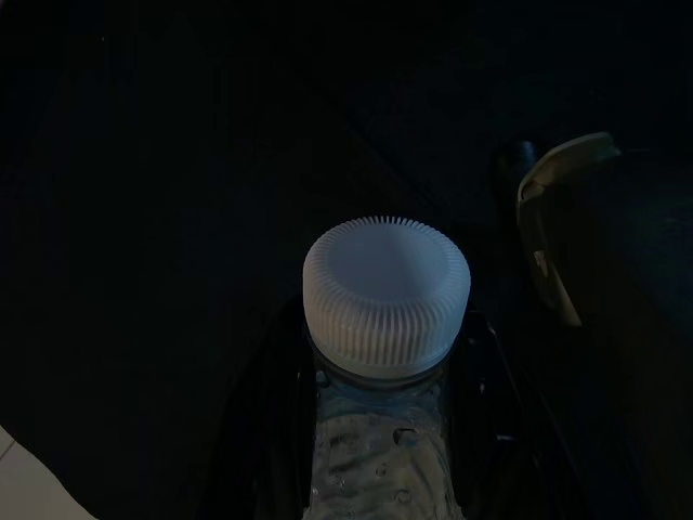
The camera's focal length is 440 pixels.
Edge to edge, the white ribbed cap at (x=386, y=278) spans 2.7 cm.
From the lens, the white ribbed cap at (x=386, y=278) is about 7.1 cm away.
